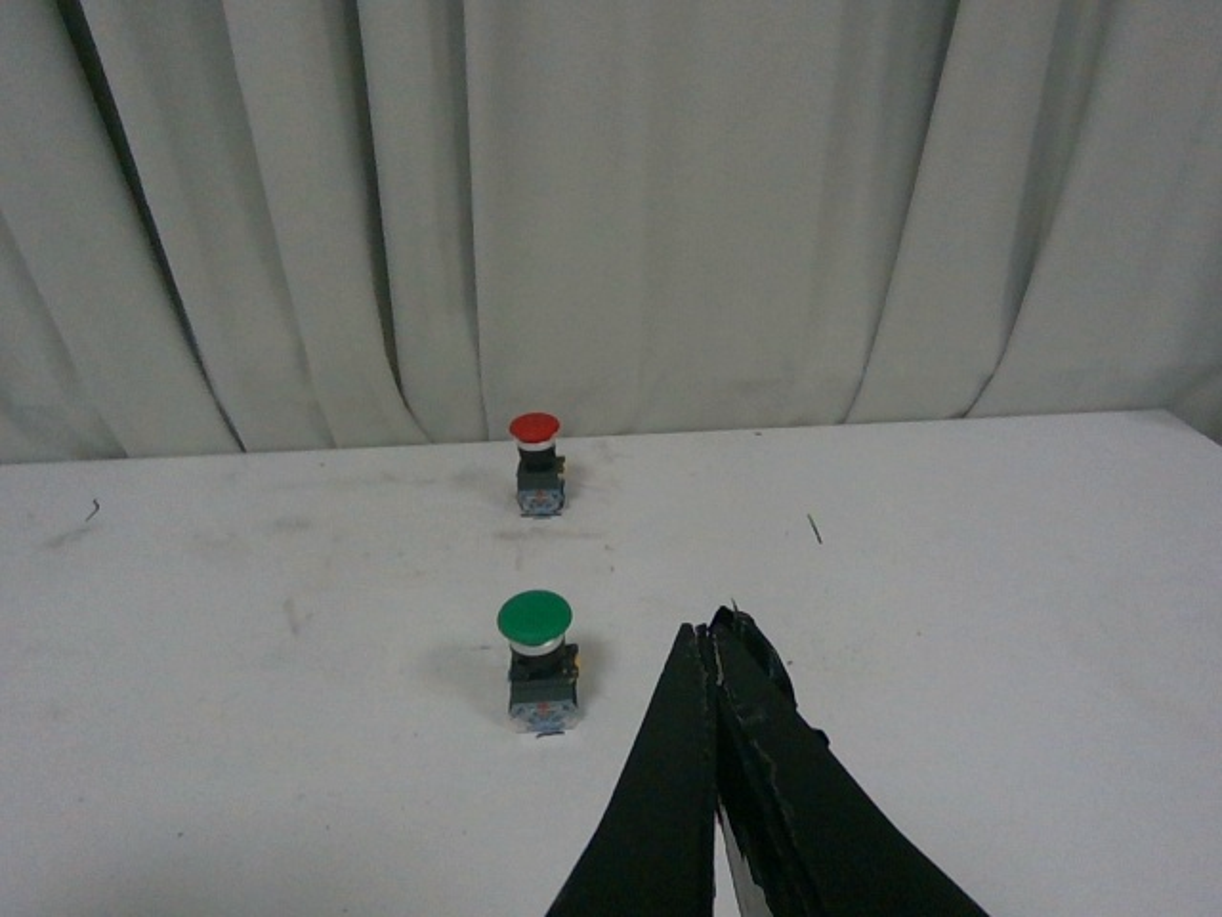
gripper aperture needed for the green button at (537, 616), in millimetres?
39 mm

